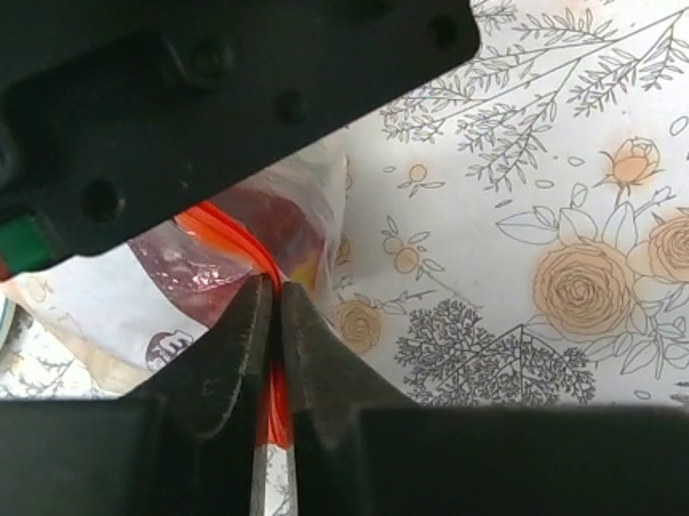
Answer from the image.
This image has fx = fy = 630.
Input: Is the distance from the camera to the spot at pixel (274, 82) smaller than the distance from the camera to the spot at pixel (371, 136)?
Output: Yes.
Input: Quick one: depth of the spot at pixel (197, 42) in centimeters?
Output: 5.0 cm.
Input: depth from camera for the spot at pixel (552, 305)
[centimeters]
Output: 27.9 cm.
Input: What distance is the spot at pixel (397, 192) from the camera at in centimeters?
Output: 30.8 cm.
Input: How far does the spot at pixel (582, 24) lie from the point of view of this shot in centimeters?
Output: 27.2 cm.
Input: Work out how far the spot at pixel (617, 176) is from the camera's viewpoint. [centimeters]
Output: 26.8 cm.
